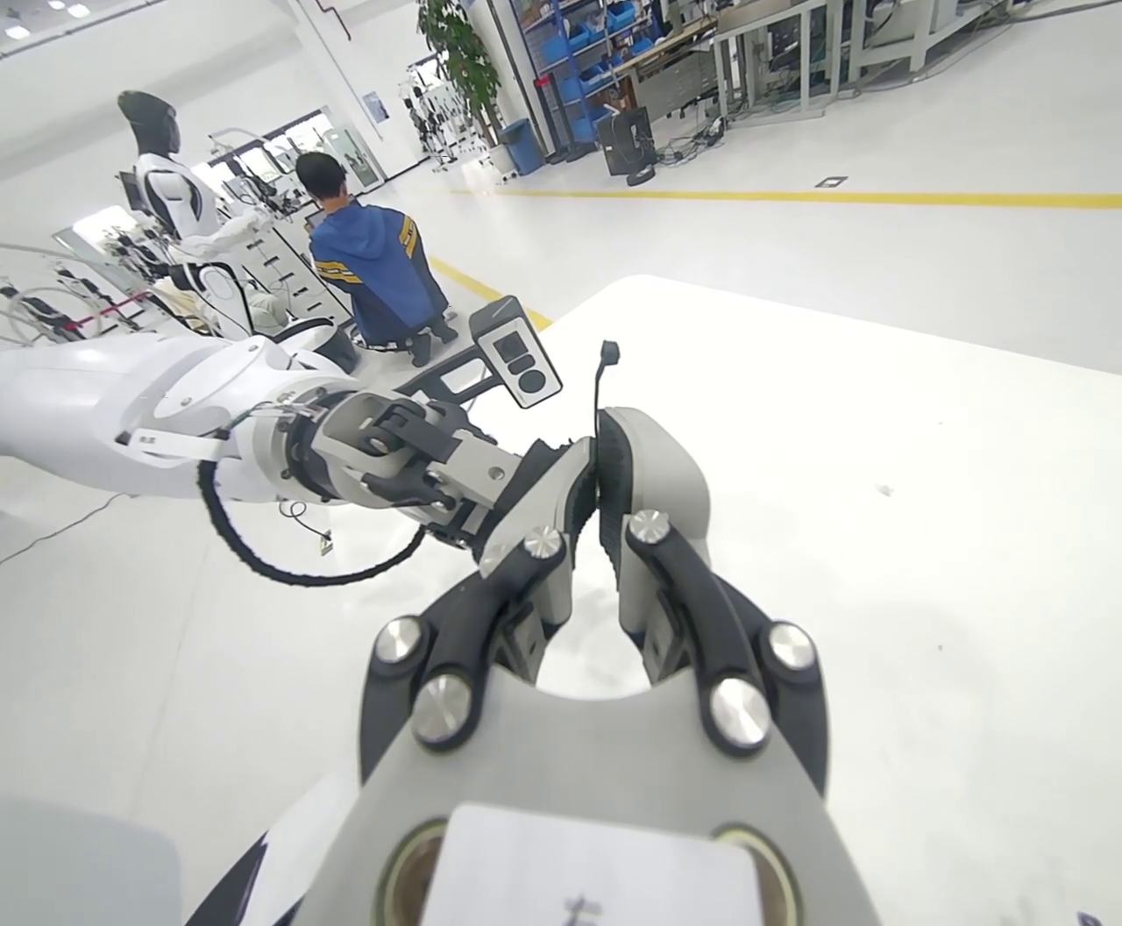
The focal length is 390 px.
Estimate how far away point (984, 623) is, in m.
0.222
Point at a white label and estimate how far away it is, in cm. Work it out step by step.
Location: (508, 866)
Edges: (437, 865), (753, 865)
Apparent size = 753 - 437 = 316 px
True size ≈ 3.6 cm
Distance = focal length × true size / apparent size = 390 × 3.6 / 316 = 4.4 cm
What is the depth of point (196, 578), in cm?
174.5
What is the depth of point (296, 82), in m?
4.826
